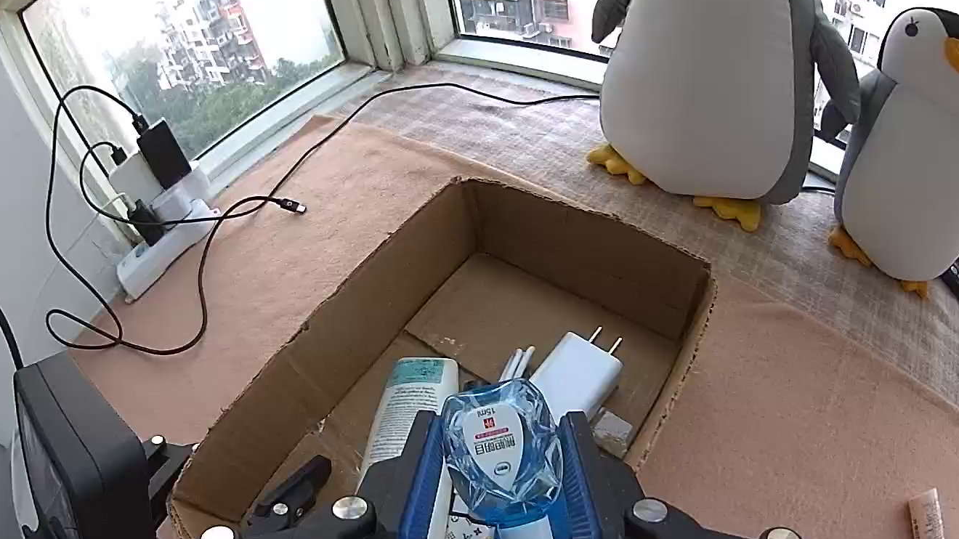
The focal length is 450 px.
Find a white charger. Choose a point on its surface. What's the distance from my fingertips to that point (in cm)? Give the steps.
Where the fingertips would meet: pixel (503, 433), depth ≈ 12.9 cm
White charger: pixel (579, 373), depth ≈ 21.7 cm
Ahead = object depth − fingertip depth = 21.7 − 12.9 = 8.8 cm
Right of the fingertips ≈ 3.8 cm
Down from the fingertips ≈ -0.5 cm
Distance = √(ahead² + right² + down²) = √(8.8² + 3.8² + (-0.5)²) = 9.6 cm
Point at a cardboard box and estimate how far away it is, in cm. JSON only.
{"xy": [495, 267], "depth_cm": 29.7}
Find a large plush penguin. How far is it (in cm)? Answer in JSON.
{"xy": [708, 80], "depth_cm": 24.8}
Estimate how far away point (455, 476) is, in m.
0.107
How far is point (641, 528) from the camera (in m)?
0.072
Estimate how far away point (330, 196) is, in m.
0.383
